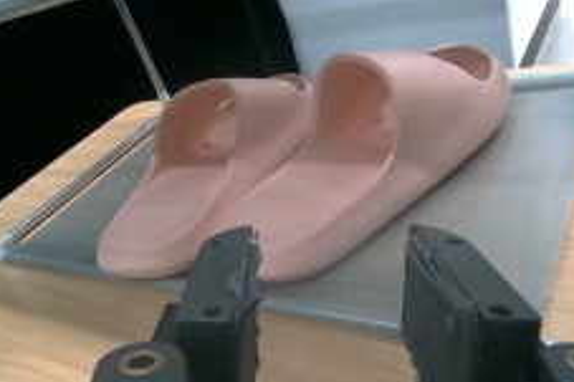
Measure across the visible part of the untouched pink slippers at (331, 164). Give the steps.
Actual span ≈ 26.4 cm
Opposite edges: (122, 206), (494, 133)
Span in the image = √((494 − 122)² + (206 − 133)²) = 379 px
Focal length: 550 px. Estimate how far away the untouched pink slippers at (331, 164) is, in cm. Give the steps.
Distance from the camera = focal length × actual span ÷ span in the image = 550 × 26.4 ÷ 379 = 38.3 cm
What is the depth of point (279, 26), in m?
1.791
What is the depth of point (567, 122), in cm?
35.7
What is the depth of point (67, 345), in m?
0.352
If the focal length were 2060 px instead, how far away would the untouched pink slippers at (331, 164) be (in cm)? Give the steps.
Distance from the camera = focal length × actual span ÷ span in the image = 2060 × 26.4 ÷ 379 = 143.5 cm
